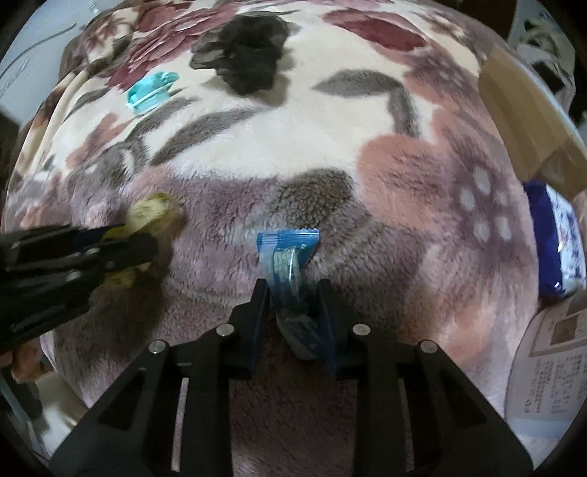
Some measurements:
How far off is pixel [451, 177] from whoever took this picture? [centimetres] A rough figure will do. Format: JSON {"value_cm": 11}
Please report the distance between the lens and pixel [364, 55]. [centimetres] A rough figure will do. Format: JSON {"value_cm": 17}
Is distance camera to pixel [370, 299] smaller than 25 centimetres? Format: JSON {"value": true}
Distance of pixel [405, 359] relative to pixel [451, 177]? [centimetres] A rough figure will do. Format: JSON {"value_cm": 11}
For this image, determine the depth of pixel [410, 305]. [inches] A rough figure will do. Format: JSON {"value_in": 4}
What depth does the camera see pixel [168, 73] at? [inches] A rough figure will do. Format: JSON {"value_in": 7}
